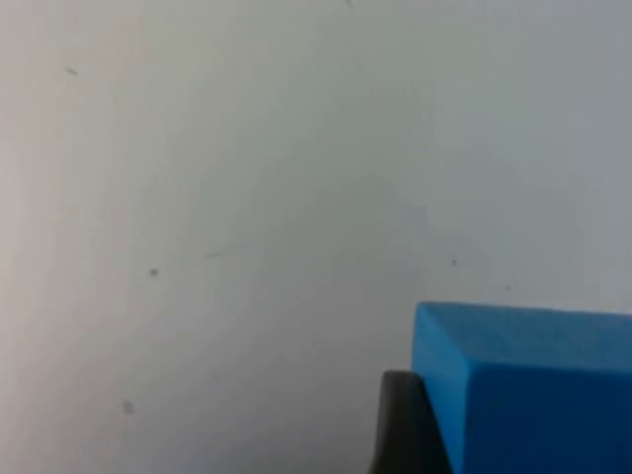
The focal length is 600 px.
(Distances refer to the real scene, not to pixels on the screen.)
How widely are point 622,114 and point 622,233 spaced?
0.187ft

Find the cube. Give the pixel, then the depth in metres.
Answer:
(533, 390), 0.081 metres

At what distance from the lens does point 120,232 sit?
30.5cm

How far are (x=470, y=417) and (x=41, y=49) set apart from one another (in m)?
0.312

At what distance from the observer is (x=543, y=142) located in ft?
0.952

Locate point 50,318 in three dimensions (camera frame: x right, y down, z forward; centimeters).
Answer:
(-13.2, 3.2, 30.4)

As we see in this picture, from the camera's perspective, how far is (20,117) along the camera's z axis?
0.314 metres

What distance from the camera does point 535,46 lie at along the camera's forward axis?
0.960 ft

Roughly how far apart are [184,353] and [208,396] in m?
0.024

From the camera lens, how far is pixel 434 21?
297 mm

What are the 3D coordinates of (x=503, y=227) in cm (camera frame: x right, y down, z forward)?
(9.0, -1.3, 29.0)

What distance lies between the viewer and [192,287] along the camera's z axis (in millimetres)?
300

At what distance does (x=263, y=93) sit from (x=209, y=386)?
14.8 cm

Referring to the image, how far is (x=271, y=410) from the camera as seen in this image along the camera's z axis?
29.2cm

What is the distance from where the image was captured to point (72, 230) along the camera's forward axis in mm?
307
